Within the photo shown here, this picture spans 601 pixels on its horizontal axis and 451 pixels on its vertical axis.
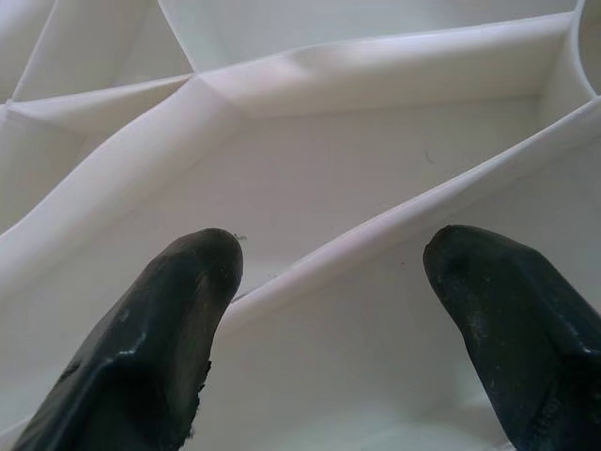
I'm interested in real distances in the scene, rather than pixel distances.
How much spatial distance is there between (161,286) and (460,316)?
65 mm

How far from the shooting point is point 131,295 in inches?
2.51

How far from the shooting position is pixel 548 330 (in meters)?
0.060

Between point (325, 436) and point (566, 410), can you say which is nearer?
point (566, 410)

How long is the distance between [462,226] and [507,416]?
41mm

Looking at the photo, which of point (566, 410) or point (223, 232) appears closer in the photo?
point (566, 410)

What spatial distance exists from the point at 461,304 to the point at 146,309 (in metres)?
0.066

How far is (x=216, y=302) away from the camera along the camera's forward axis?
8.4 cm

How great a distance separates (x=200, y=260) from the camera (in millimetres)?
77

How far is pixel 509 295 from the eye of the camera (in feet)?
0.222

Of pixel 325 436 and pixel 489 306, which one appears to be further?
pixel 325 436

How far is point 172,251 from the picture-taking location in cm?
7.9

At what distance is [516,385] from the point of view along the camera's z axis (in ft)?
0.220

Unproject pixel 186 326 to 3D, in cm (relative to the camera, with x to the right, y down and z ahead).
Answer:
(-2.0, 1.8, 6.6)

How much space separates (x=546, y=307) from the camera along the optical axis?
6.2 centimetres

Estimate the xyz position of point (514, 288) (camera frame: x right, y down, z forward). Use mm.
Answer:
(38, 12, 67)

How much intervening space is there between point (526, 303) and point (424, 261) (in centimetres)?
4.0

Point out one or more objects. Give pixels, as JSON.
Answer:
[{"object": "rib", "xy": [375, 235]}]
